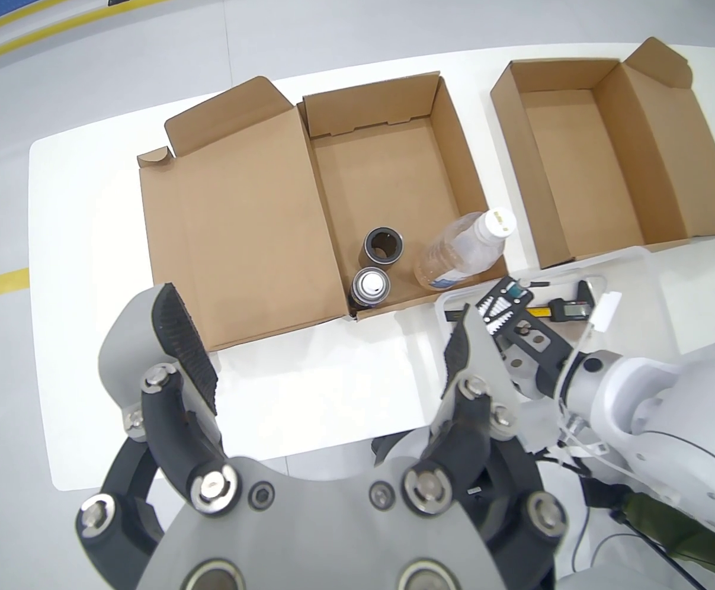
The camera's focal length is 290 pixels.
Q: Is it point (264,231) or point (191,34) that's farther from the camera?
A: point (191,34)
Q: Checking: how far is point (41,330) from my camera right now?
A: about 38.0 centimetres
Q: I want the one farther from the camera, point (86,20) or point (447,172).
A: point (86,20)
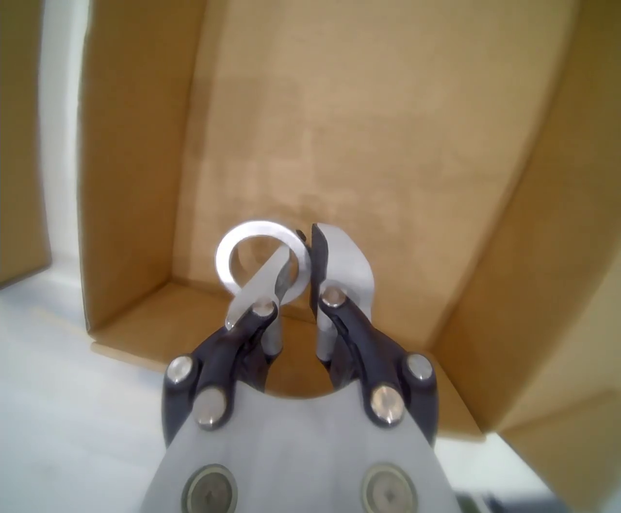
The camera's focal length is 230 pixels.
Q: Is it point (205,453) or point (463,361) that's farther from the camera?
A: point (463,361)
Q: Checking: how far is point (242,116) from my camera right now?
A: about 13.3 centimetres
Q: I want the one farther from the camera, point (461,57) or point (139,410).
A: point (139,410)
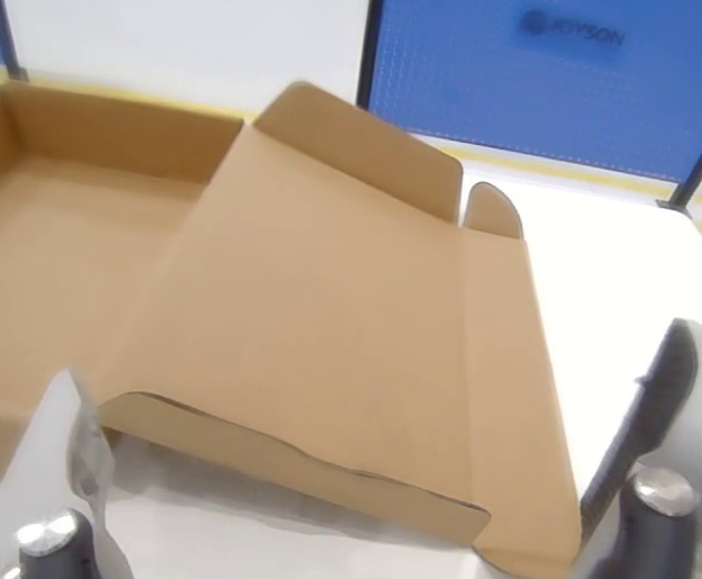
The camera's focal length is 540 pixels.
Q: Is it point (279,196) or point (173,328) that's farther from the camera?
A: point (279,196)
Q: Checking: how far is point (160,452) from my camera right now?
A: about 29.8 centimetres
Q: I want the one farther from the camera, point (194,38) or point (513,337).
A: point (194,38)
